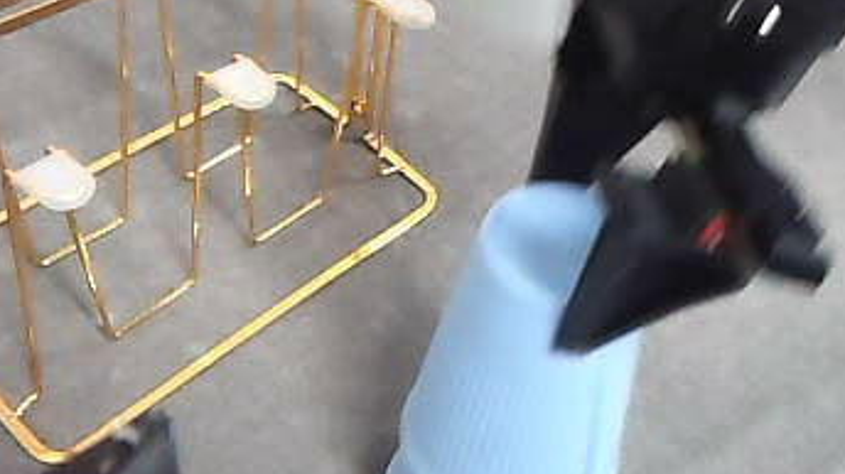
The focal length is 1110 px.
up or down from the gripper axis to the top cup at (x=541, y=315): down
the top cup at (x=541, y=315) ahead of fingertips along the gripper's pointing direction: 20.2 centimetres
